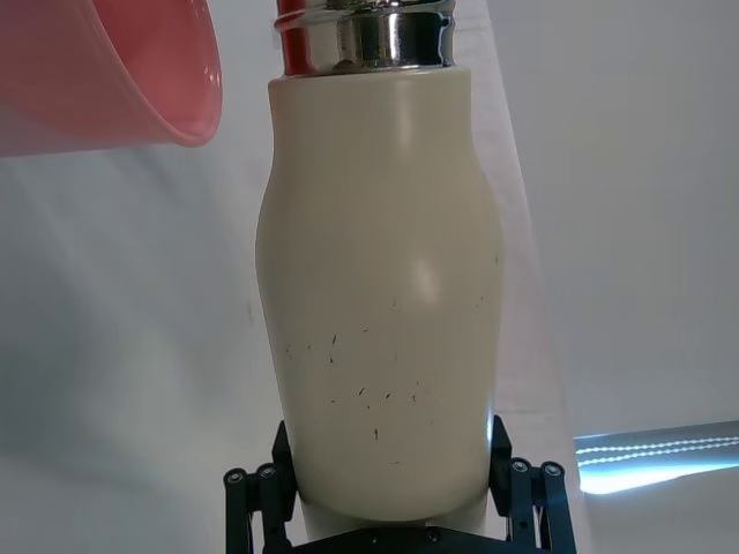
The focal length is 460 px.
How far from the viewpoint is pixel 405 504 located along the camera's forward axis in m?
0.13

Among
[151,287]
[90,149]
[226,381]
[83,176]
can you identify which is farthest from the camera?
[226,381]

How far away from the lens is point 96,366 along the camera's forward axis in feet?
0.60

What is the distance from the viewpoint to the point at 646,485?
737 mm

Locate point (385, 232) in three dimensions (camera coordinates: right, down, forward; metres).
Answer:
(0.003, -0.011, 0.095)

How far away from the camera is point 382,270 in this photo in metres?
0.10

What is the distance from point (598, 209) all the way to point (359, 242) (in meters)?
0.70

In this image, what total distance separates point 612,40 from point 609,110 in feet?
0.32

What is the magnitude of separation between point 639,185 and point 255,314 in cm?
61.3

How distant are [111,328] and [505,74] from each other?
0.65m

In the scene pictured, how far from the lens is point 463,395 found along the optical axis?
119 millimetres

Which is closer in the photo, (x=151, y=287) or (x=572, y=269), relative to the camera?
(x=151, y=287)

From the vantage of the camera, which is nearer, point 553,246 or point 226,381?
point 226,381

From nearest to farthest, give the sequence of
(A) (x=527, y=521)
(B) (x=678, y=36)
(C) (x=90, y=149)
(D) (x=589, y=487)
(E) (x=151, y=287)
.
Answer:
(C) (x=90, y=149) → (A) (x=527, y=521) → (E) (x=151, y=287) → (B) (x=678, y=36) → (D) (x=589, y=487)

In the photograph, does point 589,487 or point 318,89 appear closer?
point 318,89

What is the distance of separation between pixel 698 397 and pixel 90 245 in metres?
0.88

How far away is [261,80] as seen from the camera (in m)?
0.52

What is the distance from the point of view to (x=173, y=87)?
0.13 metres

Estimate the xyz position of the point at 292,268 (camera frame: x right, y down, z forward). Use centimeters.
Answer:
(-1.8, -0.4, 10.2)

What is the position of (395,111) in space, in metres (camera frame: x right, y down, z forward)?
(0.004, -0.034, 0.089)

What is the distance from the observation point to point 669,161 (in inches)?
26.82

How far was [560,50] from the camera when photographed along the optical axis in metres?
0.66

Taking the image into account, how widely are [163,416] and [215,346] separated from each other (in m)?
0.08
